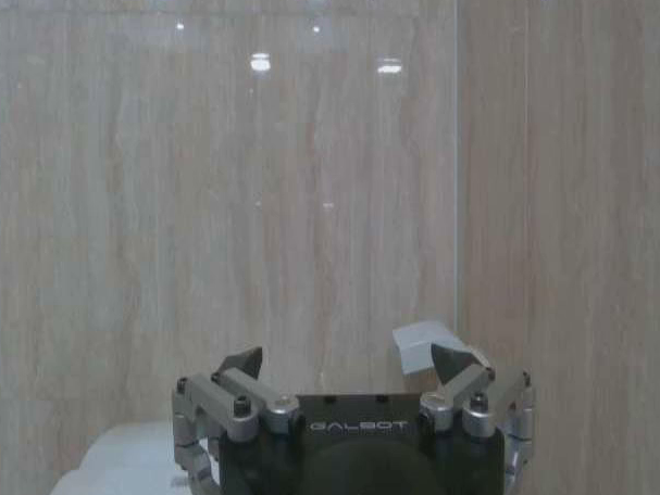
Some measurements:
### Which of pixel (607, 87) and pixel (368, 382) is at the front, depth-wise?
pixel (607, 87)

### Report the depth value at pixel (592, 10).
0.379 m

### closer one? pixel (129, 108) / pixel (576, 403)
pixel (576, 403)

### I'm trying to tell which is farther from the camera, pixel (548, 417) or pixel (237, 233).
pixel (237, 233)

